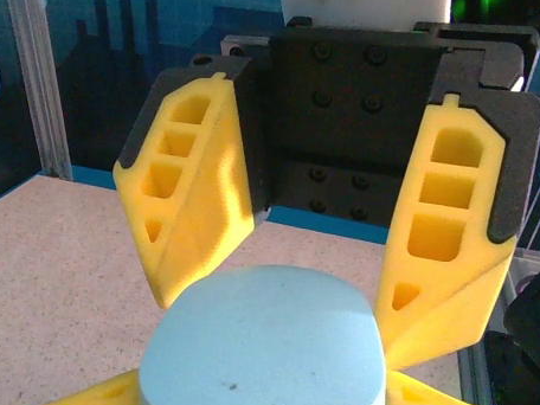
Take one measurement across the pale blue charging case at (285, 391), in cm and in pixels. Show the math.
Actual size ≈ 3.4 cm
Endpoints: (141, 391), (384, 391)
Size in the image = 384 - 141 = 243 px
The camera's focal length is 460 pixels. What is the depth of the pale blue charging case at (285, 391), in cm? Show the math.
Distance = focal length × actual size / size in the image = 460 × 3.4 / 243 = 6.4 cm
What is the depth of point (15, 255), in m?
0.62
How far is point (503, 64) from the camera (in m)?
0.11
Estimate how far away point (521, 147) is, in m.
0.10
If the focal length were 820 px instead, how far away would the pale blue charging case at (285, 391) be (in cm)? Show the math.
Distance = focal length × actual size / size in the image = 820 × 3.4 / 243 = 11.5 cm
